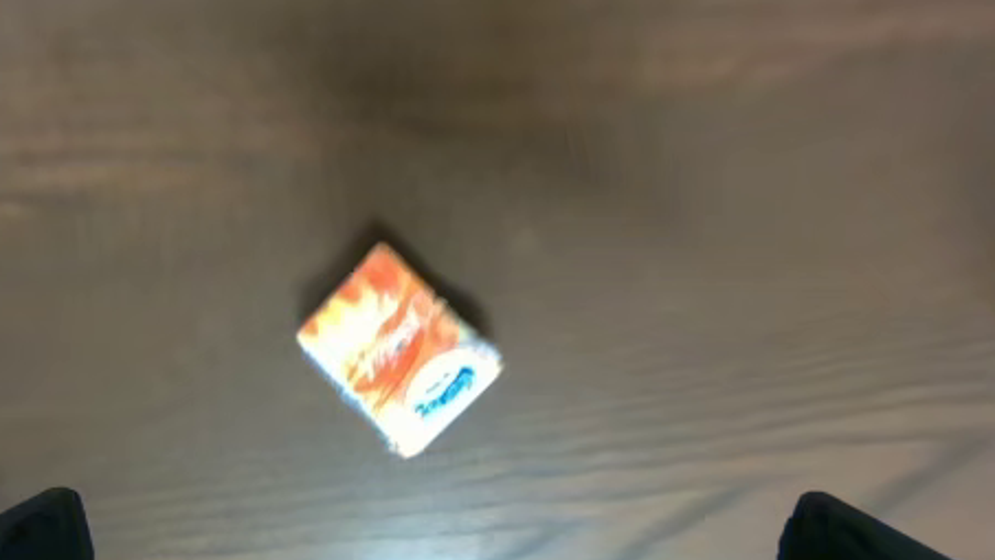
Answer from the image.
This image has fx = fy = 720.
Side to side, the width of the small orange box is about 2.8 inches.
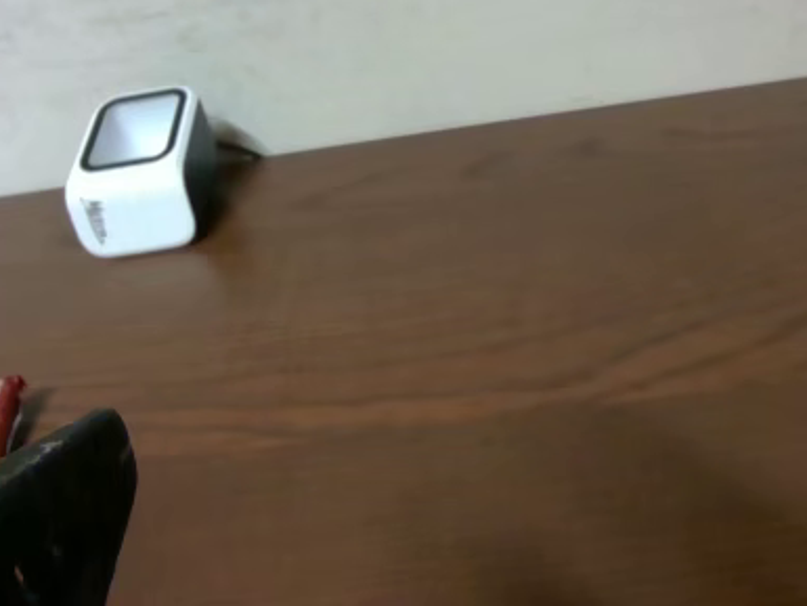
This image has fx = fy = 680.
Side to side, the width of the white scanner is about 4.4 inches.
